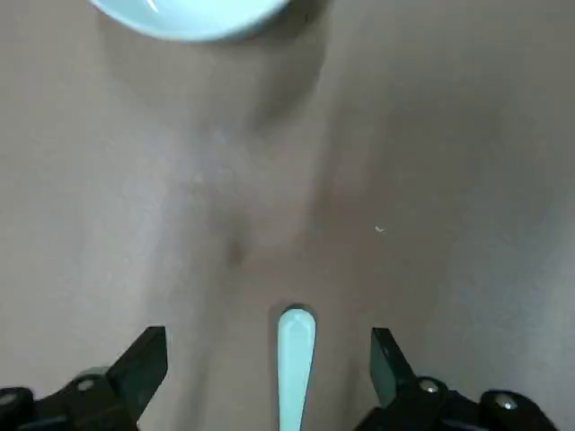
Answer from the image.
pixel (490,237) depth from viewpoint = 20 centimetres.
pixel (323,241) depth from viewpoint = 20 centimetres.
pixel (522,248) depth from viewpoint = 20 centimetres.
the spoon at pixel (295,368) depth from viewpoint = 21 centimetres.
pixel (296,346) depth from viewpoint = 20 centimetres.
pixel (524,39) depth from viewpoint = 18 centimetres.
